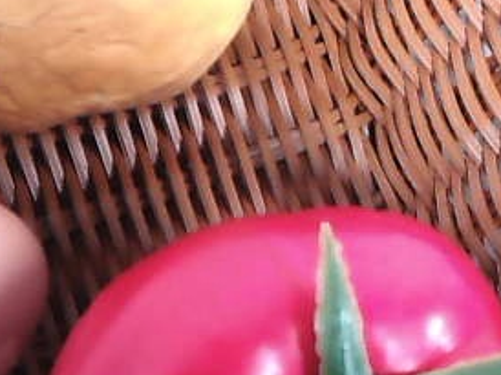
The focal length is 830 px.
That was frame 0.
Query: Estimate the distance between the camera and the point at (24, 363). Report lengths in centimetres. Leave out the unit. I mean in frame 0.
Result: 17.6
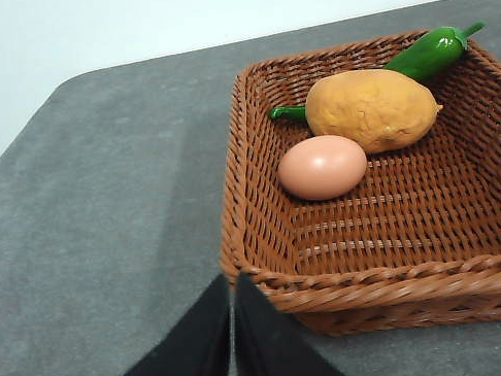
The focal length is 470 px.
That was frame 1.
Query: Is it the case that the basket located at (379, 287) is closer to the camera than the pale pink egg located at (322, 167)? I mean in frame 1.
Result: Yep.
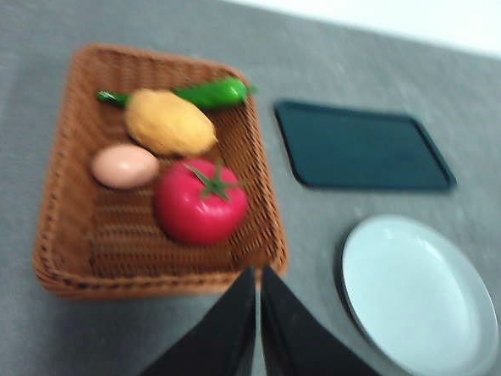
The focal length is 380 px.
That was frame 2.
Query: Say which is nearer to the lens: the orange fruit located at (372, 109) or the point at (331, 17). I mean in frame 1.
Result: orange fruit located at (372, 109)
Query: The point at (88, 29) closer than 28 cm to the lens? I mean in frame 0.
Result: Yep.
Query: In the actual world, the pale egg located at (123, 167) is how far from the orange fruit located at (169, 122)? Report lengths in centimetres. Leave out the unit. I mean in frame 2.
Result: 6.5
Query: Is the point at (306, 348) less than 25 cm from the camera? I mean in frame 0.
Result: Yep.
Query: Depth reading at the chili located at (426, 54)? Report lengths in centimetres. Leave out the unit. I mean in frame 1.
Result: 37.0
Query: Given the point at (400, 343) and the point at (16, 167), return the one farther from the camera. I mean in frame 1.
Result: point at (16, 167)
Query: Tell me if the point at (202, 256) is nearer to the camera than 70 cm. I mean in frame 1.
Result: Yep.
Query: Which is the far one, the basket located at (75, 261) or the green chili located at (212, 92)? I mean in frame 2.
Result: green chili
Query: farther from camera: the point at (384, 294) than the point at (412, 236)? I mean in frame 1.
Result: Nope.
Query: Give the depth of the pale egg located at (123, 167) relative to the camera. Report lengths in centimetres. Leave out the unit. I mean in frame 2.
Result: 35.9
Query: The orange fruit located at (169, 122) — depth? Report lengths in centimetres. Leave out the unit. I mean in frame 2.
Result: 38.5
